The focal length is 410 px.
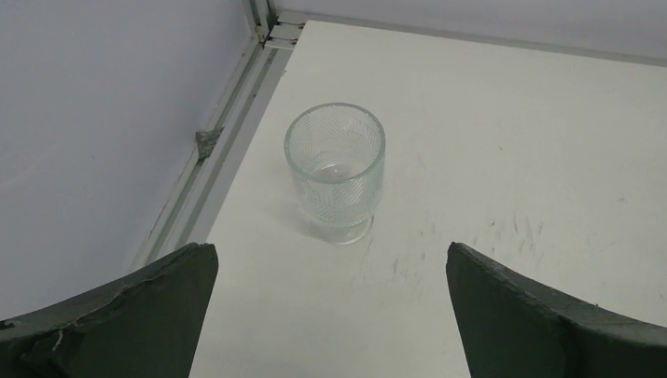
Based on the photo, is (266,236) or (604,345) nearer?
(604,345)

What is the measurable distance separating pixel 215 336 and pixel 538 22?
0.460 m

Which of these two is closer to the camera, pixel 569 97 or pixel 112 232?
pixel 112 232

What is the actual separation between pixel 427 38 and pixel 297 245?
286mm

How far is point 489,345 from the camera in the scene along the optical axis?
0.108 meters

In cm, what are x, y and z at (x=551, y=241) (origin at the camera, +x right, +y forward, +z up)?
(18.4, 34.0, -4.4)

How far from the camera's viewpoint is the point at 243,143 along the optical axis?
43.3cm

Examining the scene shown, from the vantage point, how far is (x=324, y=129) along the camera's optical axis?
0.299 m

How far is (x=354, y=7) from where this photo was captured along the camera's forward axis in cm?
50.1

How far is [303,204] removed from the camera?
300 mm

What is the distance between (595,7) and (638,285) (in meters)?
0.282

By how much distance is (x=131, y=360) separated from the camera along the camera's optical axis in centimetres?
8.9

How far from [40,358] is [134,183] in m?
0.349

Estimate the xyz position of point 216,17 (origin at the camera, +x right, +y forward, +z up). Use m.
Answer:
(-0.130, 0.454, 0.191)

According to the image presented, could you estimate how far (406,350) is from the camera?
304 mm

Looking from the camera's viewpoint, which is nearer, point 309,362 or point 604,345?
point 604,345

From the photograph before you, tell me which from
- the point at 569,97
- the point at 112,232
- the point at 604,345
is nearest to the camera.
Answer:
the point at 604,345

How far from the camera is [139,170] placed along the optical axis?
0.382 m

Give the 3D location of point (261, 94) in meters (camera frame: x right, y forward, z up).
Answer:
(-0.083, 0.471, 0.109)

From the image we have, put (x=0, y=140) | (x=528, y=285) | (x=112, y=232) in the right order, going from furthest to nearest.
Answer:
(x=112, y=232), (x=0, y=140), (x=528, y=285)

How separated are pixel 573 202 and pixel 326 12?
0.358 m

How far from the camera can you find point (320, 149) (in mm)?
310

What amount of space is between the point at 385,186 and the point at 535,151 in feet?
0.484
